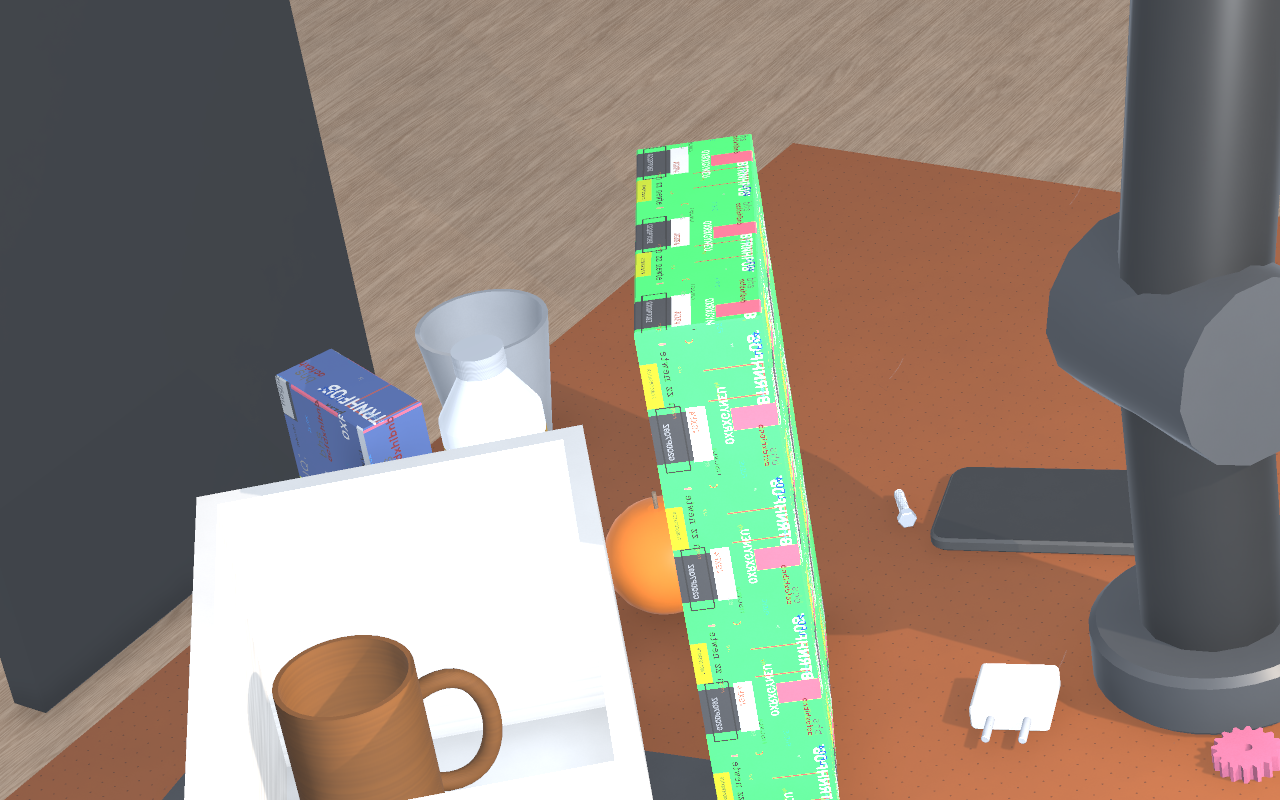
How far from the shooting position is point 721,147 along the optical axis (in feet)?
5.181

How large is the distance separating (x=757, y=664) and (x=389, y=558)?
0.712 feet

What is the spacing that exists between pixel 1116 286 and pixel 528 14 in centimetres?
336.8

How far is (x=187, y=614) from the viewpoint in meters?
3.498

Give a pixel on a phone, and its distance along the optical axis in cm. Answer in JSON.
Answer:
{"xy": [1035, 511], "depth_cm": 177.2}

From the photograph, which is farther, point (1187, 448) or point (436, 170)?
point (436, 170)

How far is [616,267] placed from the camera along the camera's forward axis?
405.3 centimetres

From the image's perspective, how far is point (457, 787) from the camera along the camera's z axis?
160.1 centimetres

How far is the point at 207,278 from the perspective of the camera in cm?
345.8

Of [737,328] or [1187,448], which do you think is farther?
[1187,448]

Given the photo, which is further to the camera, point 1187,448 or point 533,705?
point 533,705

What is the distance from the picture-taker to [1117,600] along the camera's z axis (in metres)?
1.638

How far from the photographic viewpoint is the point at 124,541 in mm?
3421

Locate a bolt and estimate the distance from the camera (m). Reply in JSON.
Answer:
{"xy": [904, 510], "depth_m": 1.792}

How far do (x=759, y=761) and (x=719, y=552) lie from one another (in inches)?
4.88

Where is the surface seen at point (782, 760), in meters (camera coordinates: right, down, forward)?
(0.070, 0.177, 1.548)

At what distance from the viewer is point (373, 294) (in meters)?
4.095

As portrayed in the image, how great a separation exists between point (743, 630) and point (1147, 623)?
0.232 meters

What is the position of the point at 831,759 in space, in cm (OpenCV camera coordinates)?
(9.4, 17.7, 155.3)
